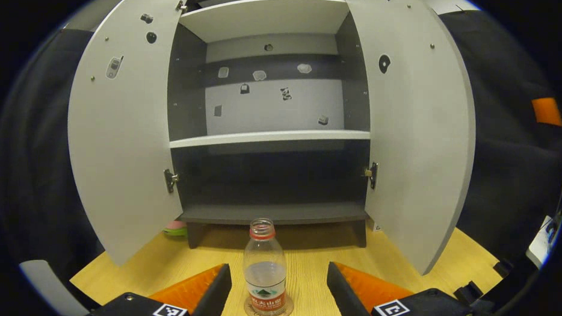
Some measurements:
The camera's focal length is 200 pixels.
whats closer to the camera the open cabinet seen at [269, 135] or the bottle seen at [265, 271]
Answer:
The bottle
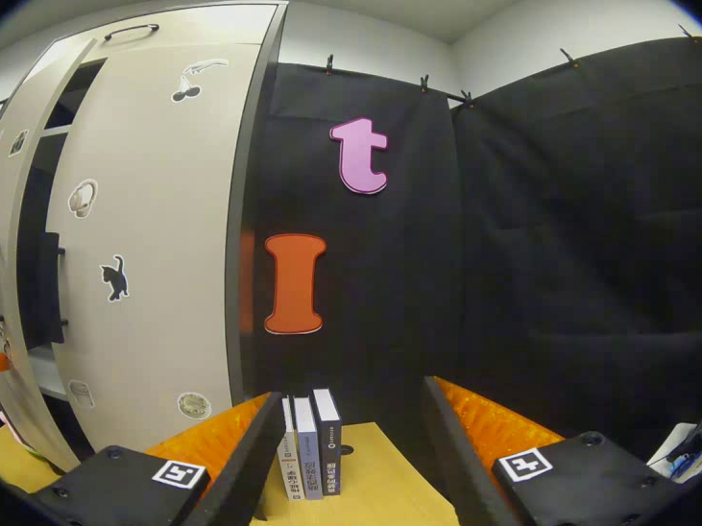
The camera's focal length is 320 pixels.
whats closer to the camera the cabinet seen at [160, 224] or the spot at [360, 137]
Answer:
The cabinet seen at [160, 224]
